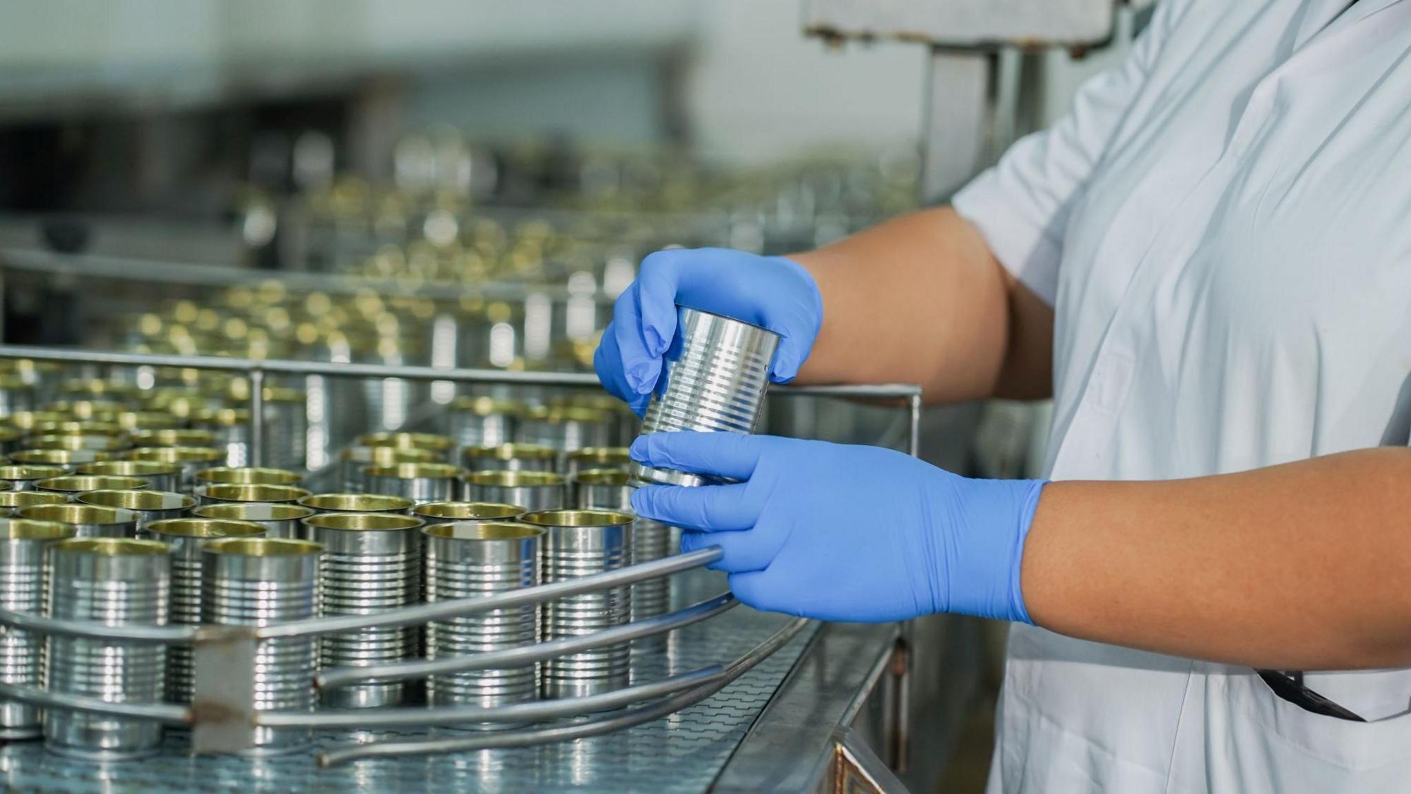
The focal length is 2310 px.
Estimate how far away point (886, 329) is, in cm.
144.3
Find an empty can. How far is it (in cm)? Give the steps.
Position in the image: (105, 663)
Edges: (99, 507), (102, 759)
Apparent span = √((102 - 99)² + (759 - 507)²) = 252 px
Actual span ≈ 11.3 cm
Depth = focal length × actual span / apparent span = 2310 × 11.3 / 252 = 103.6 cm
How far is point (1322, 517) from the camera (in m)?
1.06
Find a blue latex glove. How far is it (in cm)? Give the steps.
Position in the image: (844, 526)
Edges: (635, 492), (1019, 562)
Apparent span = √((1019 - 635)² + (562 - 492)²) = 390 px
Actual span ≈ 19.0 cm
Depth = focal length × actual span / apparent span = 2310 × 19.0 / 390 = 112.5 cm
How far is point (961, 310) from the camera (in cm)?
148.5
